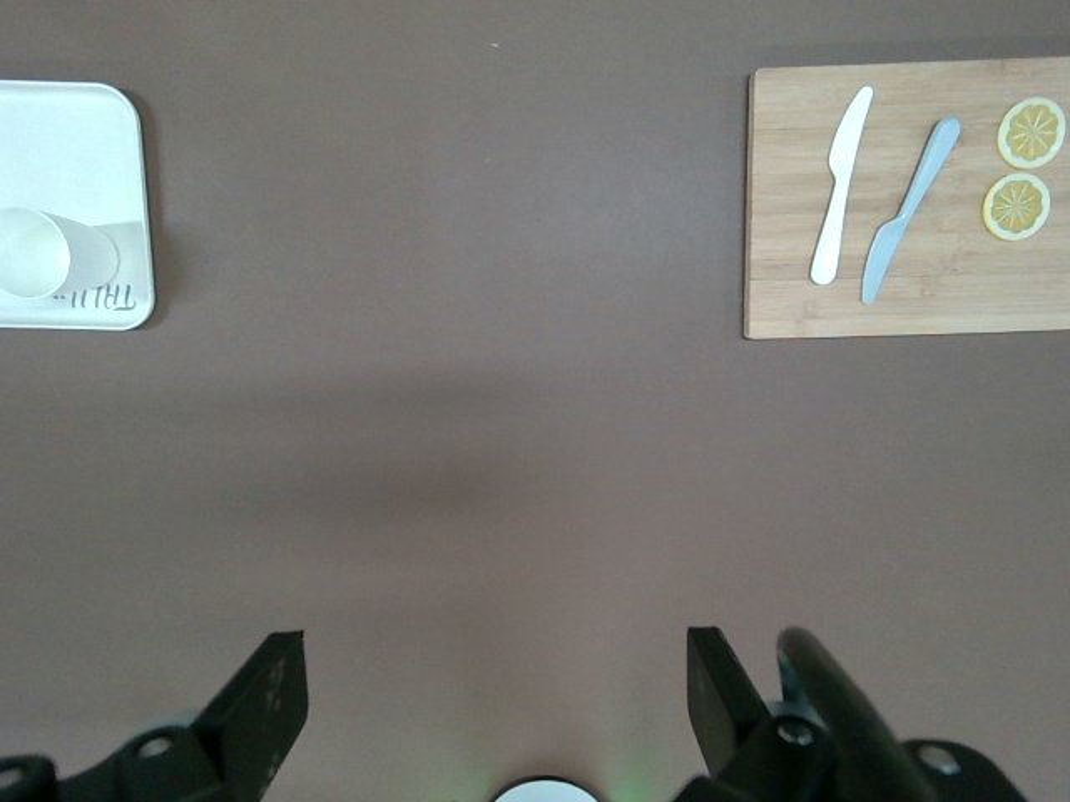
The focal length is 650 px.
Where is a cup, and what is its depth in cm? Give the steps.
Pixel: (54, 254)
Opposite edges: (59, 216), (59, 293)
Span in the image = 293 − 216 = 77 px
Physical span ≈ 6.4 cm
Distance from the camera = focal length × physical span ÷ span in the image = 650 × 6.4 ÷ 77 = 54.0 cm
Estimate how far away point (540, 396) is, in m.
0.633
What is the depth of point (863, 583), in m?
0.666
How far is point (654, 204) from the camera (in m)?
0.599
